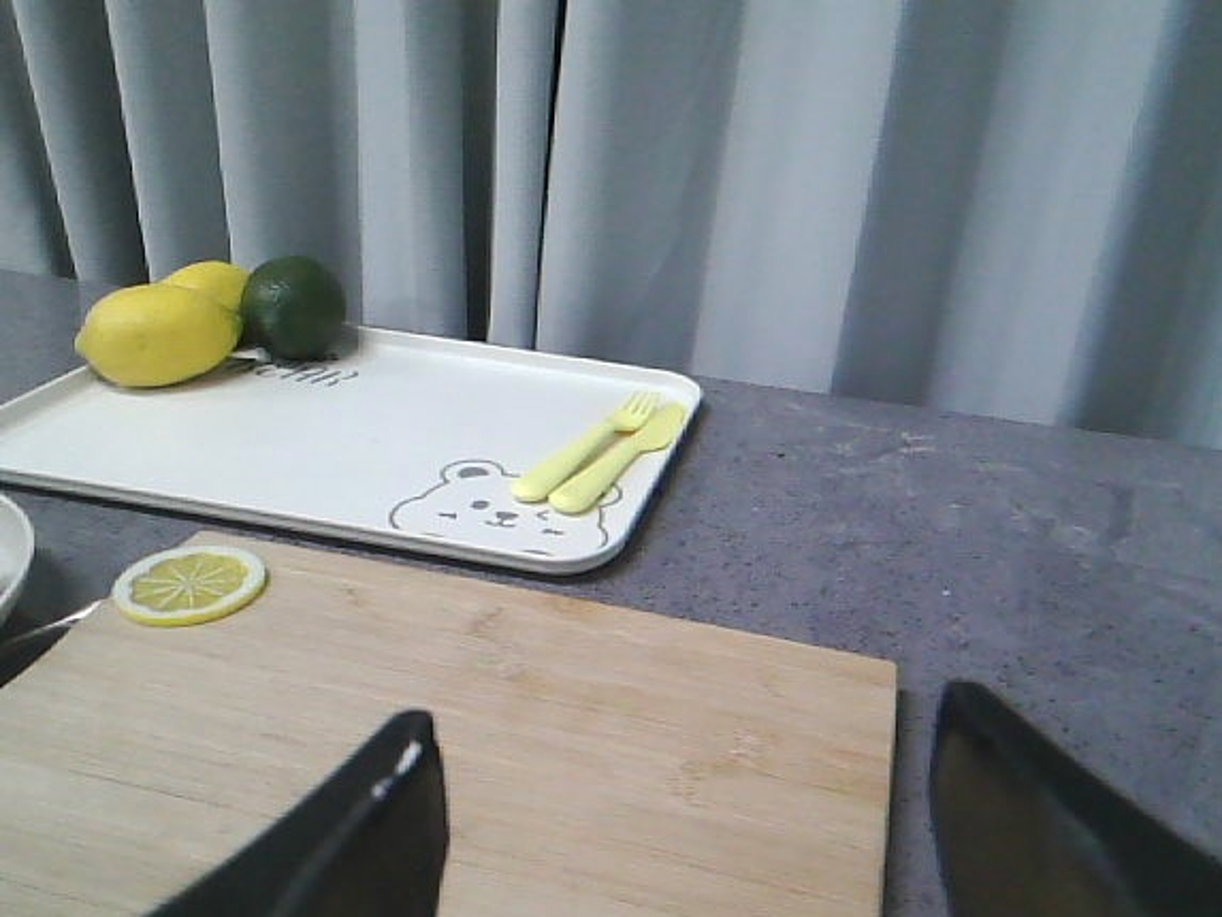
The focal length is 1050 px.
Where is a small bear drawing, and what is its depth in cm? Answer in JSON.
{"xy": [472, 510], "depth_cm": 55.7}
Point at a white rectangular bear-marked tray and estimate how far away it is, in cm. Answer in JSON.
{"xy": [395, 442], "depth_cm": 62.4}
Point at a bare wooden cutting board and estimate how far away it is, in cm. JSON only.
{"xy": [670, 783], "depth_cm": 36.6}
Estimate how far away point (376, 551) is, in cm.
51.7
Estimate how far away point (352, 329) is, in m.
0.768
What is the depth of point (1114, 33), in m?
0.642
